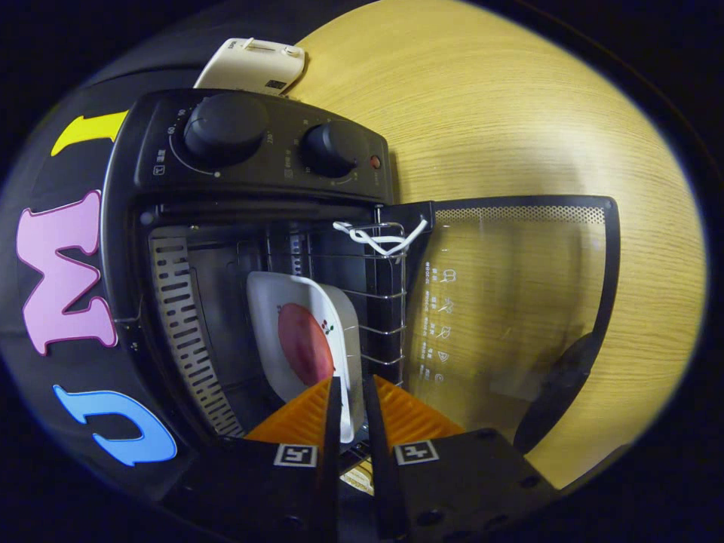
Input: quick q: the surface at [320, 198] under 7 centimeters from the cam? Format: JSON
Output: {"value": false}
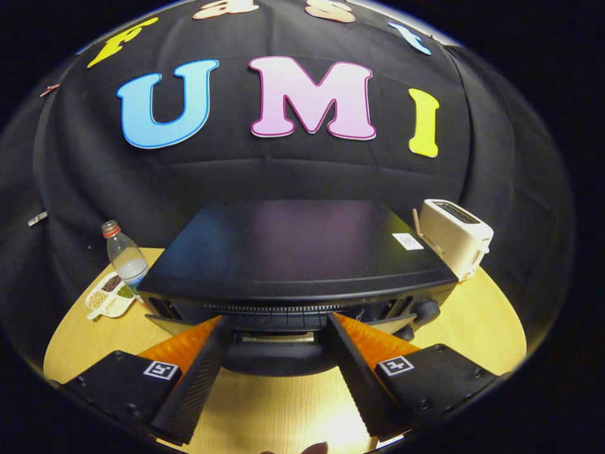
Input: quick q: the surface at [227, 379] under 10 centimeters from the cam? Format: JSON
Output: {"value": false}
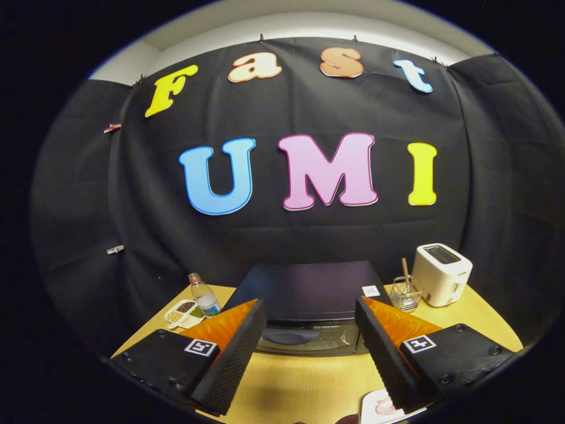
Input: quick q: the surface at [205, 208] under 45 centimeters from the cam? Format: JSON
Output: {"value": false}
